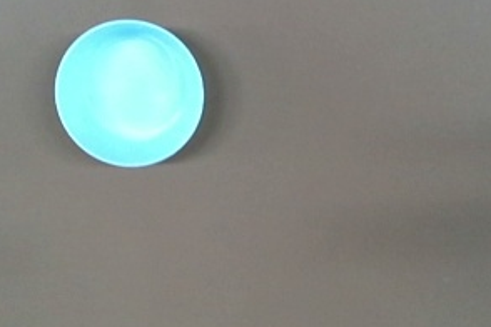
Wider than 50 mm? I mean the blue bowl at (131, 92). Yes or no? yes
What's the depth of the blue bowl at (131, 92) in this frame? 559 mm
